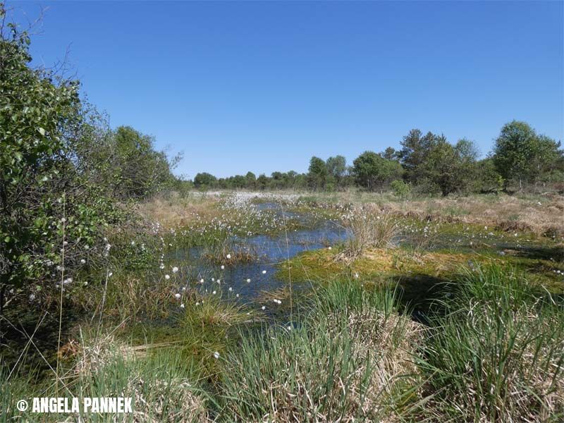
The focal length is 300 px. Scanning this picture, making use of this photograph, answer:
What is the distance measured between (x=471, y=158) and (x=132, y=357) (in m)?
31.6

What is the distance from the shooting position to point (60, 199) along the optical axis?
2.76 metres

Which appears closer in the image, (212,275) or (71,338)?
(71,338)

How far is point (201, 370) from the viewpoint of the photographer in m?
3.37

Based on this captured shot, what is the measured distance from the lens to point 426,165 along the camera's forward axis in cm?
2869

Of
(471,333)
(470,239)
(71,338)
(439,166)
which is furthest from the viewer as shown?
(439,166)

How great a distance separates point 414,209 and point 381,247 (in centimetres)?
1006

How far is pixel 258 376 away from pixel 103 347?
2045 millimetres

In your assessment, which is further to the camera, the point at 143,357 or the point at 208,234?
the point at 208,234

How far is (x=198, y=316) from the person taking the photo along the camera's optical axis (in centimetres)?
468

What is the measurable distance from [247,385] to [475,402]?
5.62 feet

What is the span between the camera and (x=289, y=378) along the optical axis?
7.64 ft

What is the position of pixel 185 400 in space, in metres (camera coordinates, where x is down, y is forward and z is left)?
(1.60, 2.52, 0.82)

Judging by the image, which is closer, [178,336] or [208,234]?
[178,336]

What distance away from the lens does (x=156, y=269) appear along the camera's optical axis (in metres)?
6.59

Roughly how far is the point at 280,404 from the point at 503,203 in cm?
2107

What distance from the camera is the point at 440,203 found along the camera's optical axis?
18656mm

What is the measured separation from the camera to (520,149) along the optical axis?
34.0 metres

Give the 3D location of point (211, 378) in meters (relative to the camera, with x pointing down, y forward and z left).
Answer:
(1.86, 3.30, 0.79)

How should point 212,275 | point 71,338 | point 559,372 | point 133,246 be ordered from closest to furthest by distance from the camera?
1. point 559,372
2. point 71,338
3. point 133,246
4. point 212,275

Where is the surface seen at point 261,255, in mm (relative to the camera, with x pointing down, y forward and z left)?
(1298, 8727, 592)

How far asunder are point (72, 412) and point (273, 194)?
3494 centimetres

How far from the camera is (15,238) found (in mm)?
2621
